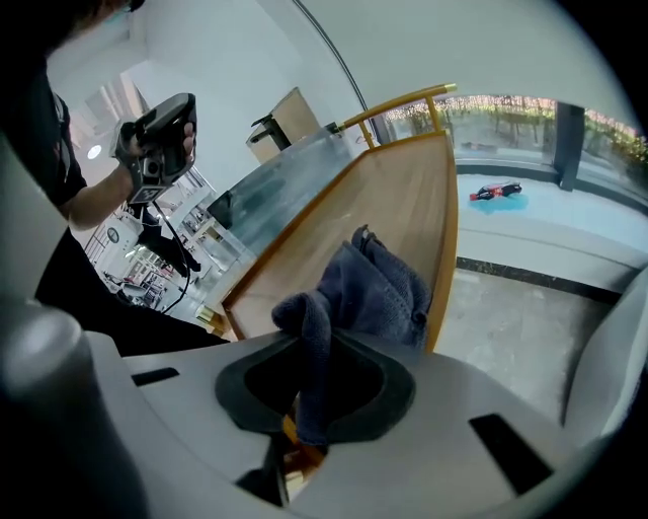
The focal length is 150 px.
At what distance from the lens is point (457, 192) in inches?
5.75

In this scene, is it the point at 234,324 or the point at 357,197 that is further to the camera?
the point at 357,197

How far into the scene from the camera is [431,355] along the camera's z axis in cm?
5.9

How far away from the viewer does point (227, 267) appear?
1633 mm

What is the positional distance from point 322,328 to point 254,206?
329mm

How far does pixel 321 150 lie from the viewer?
43.0 cm

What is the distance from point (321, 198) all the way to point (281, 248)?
16.7cm

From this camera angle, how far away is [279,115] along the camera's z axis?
21.17 inches

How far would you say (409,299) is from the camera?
107 mm

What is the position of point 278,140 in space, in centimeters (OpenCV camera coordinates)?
(-18.3, -49.4, 55.9)

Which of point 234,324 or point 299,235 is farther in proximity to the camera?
point 299,235

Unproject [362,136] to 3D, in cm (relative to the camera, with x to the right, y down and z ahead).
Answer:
(18.0, -51.0, 55.1)

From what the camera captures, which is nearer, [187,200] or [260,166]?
[260,166]

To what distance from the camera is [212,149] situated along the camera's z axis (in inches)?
45.21

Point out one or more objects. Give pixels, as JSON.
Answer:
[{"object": "wooden rail", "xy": [399, 101]}, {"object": "cloth", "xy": [374, 288]}]

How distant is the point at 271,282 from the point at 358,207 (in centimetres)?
19.8

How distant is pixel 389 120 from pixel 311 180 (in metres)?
0.740

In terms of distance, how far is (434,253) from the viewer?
0.418 feet
